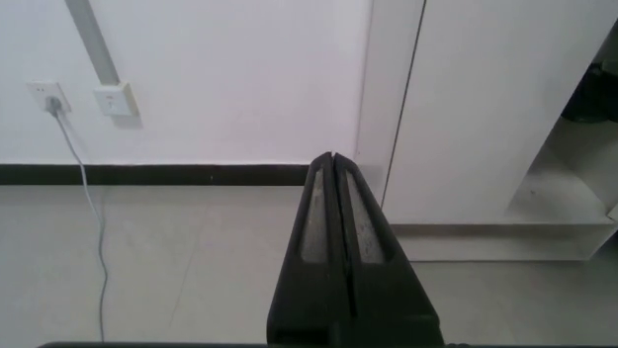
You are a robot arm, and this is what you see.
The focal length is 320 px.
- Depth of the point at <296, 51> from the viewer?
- Around 63.1 centimetres.
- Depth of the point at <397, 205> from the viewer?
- Around 55.5 centimetres.
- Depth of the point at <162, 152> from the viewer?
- Around 76.2 centimetres.
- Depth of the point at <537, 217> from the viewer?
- Around 61.7 centimetres.
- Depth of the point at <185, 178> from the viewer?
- Around 79.5 centimetres.
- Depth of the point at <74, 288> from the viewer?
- Around 61.8 centimetres.
